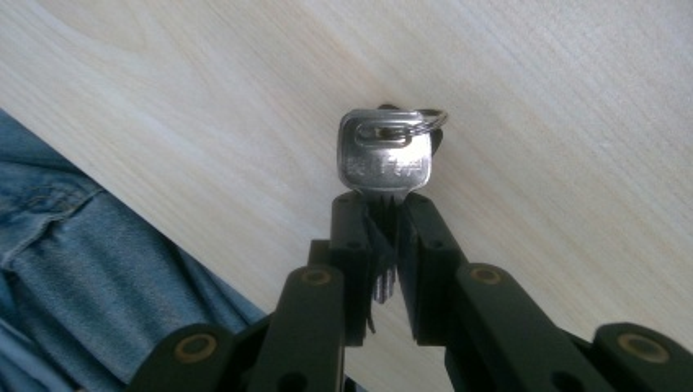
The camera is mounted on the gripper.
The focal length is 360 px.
- pixel [113, 105] ↔ the wooden table at pixel [532, 98] distance: 6.0 inches
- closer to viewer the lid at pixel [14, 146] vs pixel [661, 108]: lid not visible
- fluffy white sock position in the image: fluffy white sock not visible
- pixel [30, 36] → pixel [193, 121] length: 2.6 inches
- pixel [286, 170] z-depth: 5.4 inches
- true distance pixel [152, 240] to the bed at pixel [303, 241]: not in frame
